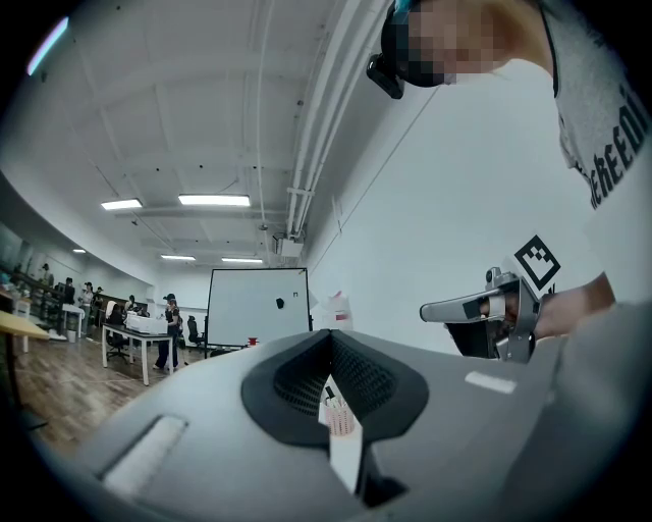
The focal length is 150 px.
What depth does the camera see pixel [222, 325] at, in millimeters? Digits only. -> 1436
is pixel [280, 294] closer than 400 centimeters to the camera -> Yes
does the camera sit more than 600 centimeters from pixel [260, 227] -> No
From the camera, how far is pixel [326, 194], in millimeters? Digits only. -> 2487
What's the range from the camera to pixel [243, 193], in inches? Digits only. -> 110.8
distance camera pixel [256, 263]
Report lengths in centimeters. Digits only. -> 499.7
